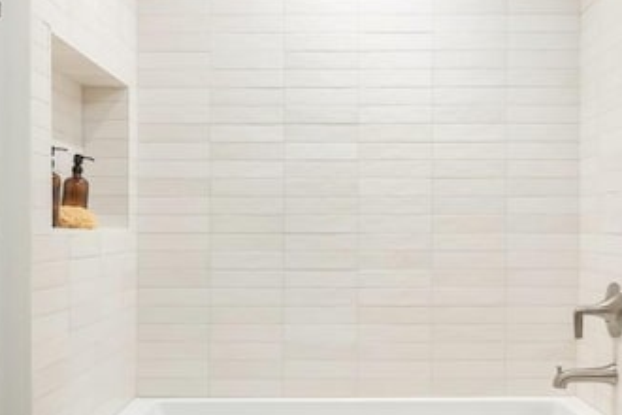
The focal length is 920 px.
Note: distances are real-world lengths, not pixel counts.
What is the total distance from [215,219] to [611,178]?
51.2 inches

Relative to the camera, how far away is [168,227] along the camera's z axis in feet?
10.3

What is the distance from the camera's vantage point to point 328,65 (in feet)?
10.2

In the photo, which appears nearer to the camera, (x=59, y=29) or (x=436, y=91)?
(x=59, y=29)

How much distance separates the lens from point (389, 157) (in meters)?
3.10

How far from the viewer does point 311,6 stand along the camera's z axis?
311cm

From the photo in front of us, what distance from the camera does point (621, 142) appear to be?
2.63 metres

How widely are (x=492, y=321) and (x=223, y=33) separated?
1.34 metres

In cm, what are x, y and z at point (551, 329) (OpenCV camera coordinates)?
(82, 41, 309)

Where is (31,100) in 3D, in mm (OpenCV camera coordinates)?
(-619, -236, 2056)

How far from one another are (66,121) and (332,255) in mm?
964

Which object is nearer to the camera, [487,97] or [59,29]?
[59,29]

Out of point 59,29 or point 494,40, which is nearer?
point 59,29

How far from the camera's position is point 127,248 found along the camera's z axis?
2.97m

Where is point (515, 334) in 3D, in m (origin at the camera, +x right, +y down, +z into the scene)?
(0.70, 0.43, 3.10)

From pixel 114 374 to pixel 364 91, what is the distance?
4.01ft

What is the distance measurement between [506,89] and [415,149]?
0.37 meters

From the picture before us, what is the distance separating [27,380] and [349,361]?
1325 millimetres

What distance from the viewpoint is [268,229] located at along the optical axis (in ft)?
10.2

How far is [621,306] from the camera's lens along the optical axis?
8.40 ft

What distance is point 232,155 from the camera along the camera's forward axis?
123 inches
